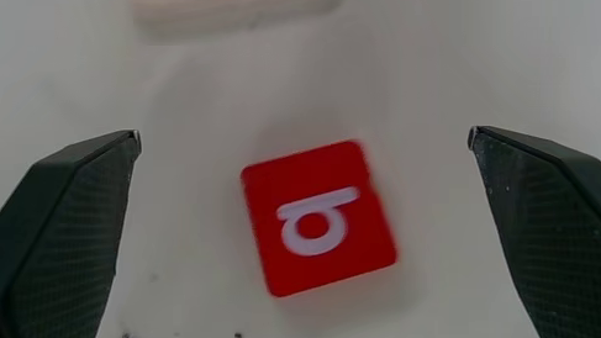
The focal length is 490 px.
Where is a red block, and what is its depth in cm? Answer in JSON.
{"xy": [314, 206], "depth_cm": 12.1}
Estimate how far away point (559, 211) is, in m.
0.072
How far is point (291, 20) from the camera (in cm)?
15.0
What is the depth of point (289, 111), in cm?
14.0
